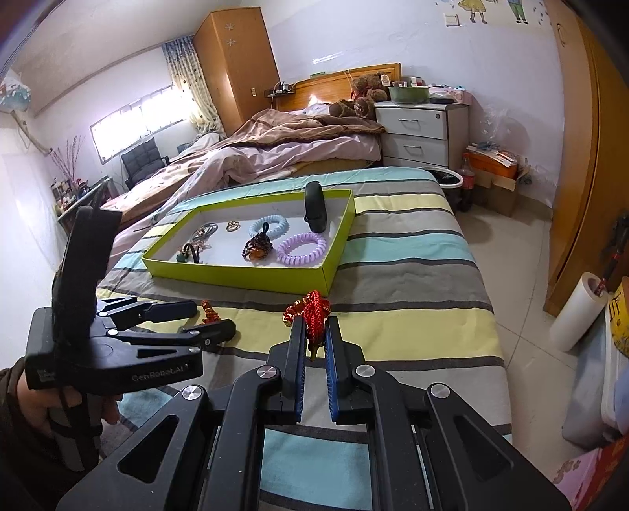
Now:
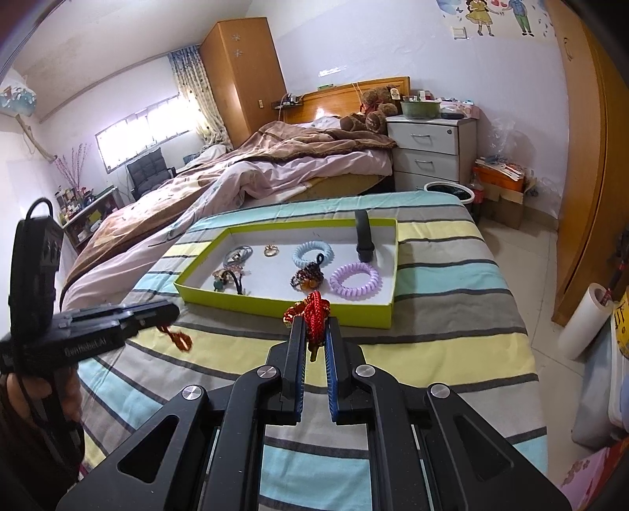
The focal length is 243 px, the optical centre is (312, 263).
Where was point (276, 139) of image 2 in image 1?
[267, 126]
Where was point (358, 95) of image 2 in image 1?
[349, 82]
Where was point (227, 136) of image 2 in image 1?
[220, 125]
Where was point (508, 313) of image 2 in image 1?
[469, 286]
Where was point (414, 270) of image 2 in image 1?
[366, 240]
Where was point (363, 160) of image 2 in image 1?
[350, 145]
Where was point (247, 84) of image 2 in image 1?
[240, 73]
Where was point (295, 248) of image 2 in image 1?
[253, 222]
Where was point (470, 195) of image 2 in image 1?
[459, 180]
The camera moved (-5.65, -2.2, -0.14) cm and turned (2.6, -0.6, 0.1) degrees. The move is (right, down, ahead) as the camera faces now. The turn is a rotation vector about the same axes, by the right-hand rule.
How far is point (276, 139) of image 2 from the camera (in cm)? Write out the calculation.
In image 1: (267, 126)
Lens distortion: too large to triangulate
Estimated depth ≈ 177.4 cm
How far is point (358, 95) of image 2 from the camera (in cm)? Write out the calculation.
In image 1: (349, 82)
Lens distortion: too large to triangulate
Estimated depth ≈ 147.8 cm
